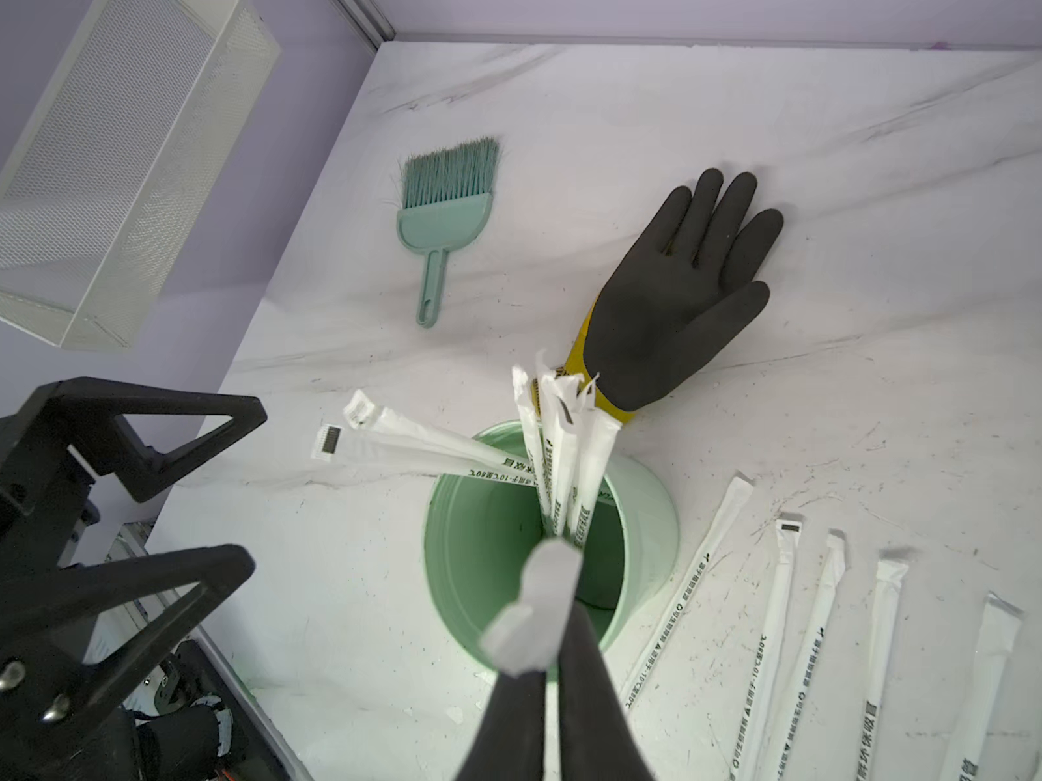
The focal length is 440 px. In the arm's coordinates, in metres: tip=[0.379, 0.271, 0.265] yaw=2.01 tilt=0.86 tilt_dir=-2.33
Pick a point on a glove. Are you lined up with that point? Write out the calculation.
Glove: at (679, 299)
Going straight down, the gripper lands at: (684, 568)
Offset right in the image: about 0.015 m
Offset up in the image: about 0.180 m
Image right, in the arm's axes = (cos(yaw), sin(yaw)) = (cos(2.01), sin(2.01)) = (-0.425, 0.905)
Image up, in the arm's axes = (-sin(yaw), cos(yaw)) = (-0.905, -0.425)
Move = offset right * image right + offset up * image up = 0.015 * (-0.425, 0.905) + 0.180 * (-0.905, -0.425) = (-0.169, -0.063) m
Goal = tip + move = (0.379, 0.271) + (-0.169, -0.063) = (0.210, 0.208) m
Length of the move = sqrt((-0.169)^2 + (-0.063)^2) = 0.180 m
Lined up (within 0.02 m)? 0.180 >= 0.02, so no
